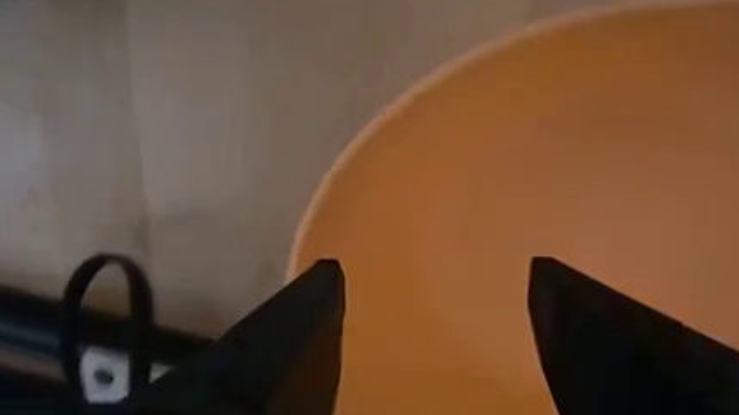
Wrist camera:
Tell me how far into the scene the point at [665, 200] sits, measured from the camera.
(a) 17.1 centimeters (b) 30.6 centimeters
a
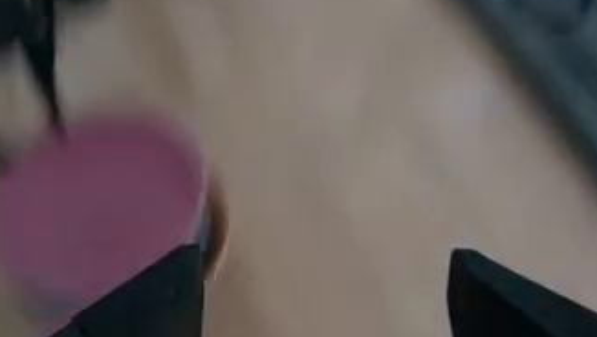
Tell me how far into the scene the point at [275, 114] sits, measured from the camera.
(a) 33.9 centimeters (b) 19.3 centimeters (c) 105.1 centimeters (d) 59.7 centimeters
d
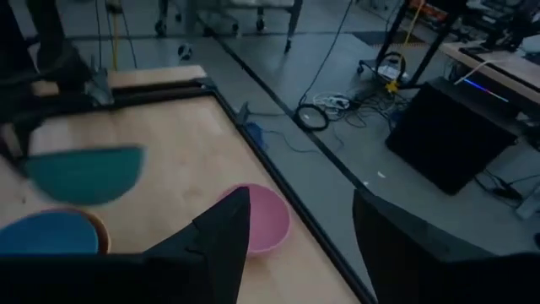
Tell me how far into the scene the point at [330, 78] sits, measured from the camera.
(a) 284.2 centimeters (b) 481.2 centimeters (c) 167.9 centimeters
a
